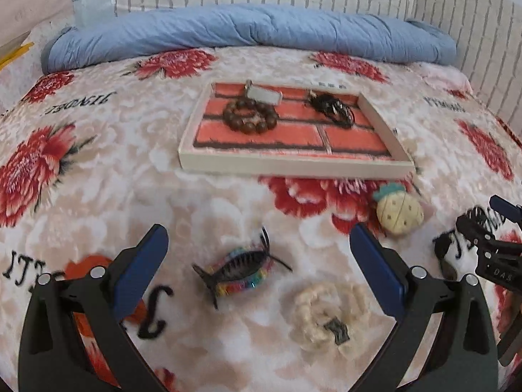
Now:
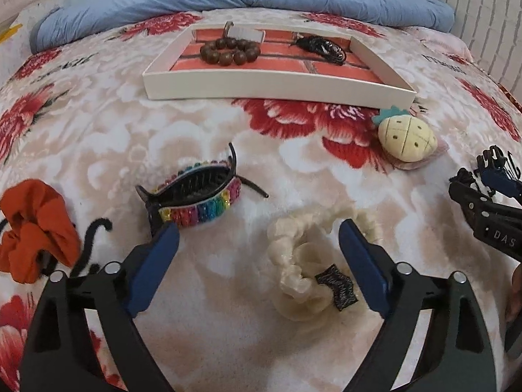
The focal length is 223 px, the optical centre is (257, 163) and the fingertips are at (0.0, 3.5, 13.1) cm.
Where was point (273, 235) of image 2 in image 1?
[299, 303]
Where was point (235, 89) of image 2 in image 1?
[260, 168]
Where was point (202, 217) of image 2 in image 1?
[247, 288]
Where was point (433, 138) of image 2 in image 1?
[420, 214]
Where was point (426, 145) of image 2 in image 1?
[414, 223]
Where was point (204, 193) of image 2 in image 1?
[247, 270]
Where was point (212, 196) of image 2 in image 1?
[254, 273]
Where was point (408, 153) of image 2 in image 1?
[398, 230]
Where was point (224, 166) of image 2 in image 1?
[261, 250]
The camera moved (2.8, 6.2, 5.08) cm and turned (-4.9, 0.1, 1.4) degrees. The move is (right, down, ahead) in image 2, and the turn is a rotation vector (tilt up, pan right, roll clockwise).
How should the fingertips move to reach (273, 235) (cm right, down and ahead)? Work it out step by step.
In image 1: (299, 303)
Lens distortion: too large to triangulate
Estimated depth ≈ 11.4 cm
Right of the camera = (x - centre x) · depth / focal length = (273 - 257) · 11.4 / 223 = 0.8 cm
Down from the camera = (y - centre y) · depth / focal length = (235 - 163) · 11.4 / 223 = 3.7 cm
Offset = (right, down, depth) - fingertips = (0.8, 3.7, 11.4) - (0.0, 3.5, 13.1) = (0.8, 0.2, -1.7) cm
Between the fingers? yes
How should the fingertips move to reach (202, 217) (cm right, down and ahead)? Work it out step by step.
In image 1: (247, 288)
Lens distortion: large, but it has little effect on this depth
Corrected for the turn = (247, 288) rotated by (4.9, -0.1, -1.4) degrees = (250, 264)
Disparity in x = 250 - 202 = 48 px
Pixels from centre = 250 - 257 = -7 px
Depth = (focal length · move right - pixels from centre · move ahead) / disparity = (223 · 2.8 - (-7) · 5.08) / 48 = (624.4 - (-35.56)) / 48 = 659.96 / 48 = 13.7 cm
Right of the camera ≈ -3.6 cm
Down from the camera ≈ 3.5 cm
Offset = (right, down, depth) - fingertips = (-3.6, 3.5, 13.7) - (0.0, 3.5, 13.1) = (-3.6, 0.0, 0.6) cm
Between the fingers? maybe
